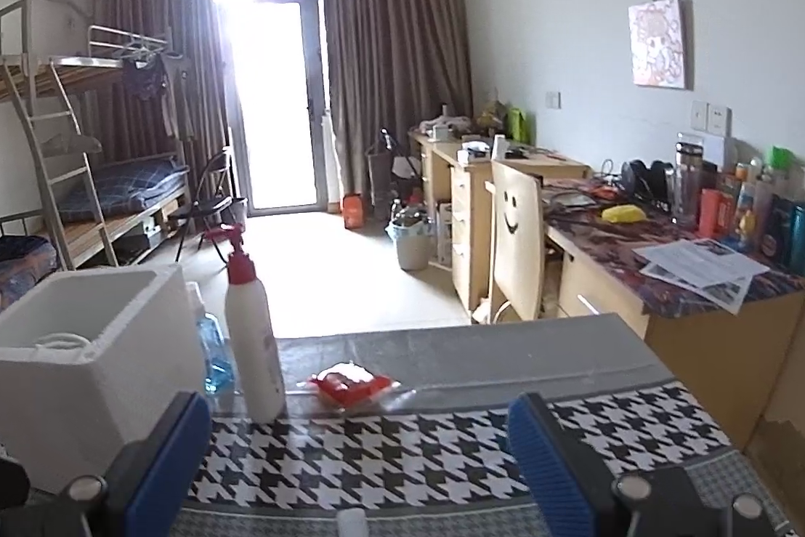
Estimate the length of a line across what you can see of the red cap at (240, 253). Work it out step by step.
Actual size ≈ 5.1 cm
Endpoints: (238, 226), (243, 283)
Apparent size = √((243 − 238)² + (283 − 226)²) = 57 px
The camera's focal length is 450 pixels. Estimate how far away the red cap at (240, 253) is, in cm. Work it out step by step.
Distance = focal length × actual size / apparent size = 450 × 5.1 / 57 = 40.3 cm
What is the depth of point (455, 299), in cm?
230.8
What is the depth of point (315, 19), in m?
3.40
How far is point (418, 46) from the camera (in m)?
3.35
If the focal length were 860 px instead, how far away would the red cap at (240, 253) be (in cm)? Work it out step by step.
Distance = focal length × actual size / apparent size = 860 × 5.1 / 57 = 76.9 cm
